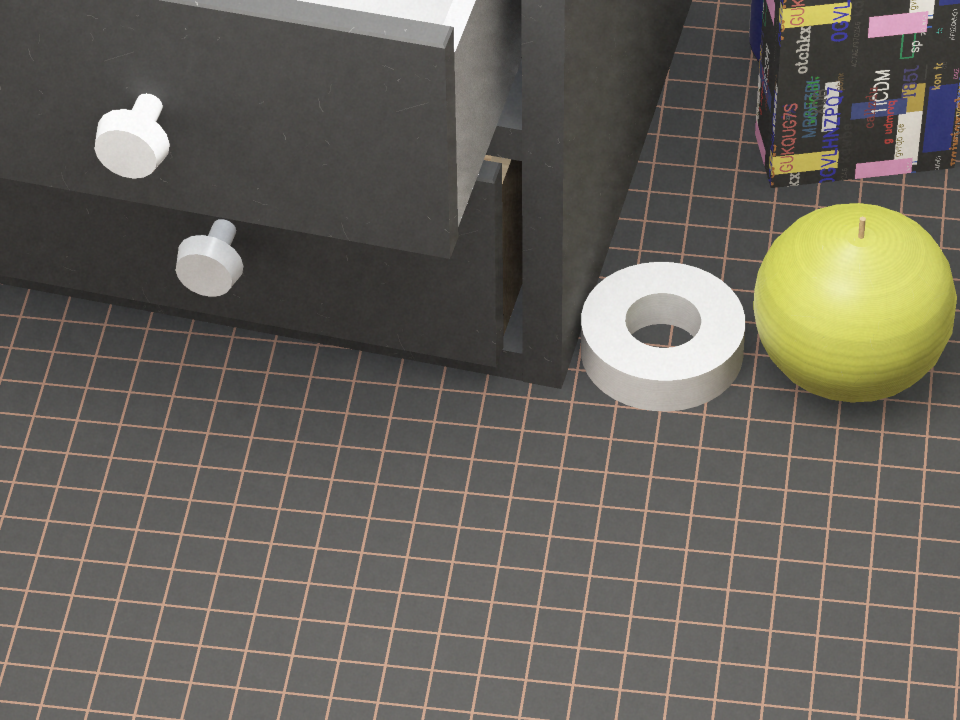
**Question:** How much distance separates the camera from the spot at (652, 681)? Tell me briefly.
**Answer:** The spot at (652, 681) sits about 1.38m away.

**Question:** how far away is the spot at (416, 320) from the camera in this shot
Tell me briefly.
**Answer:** Around 1.46m.

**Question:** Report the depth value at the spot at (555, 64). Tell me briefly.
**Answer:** Maybe 1.35m.

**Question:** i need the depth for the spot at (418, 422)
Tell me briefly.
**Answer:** It's about 1.48m away.

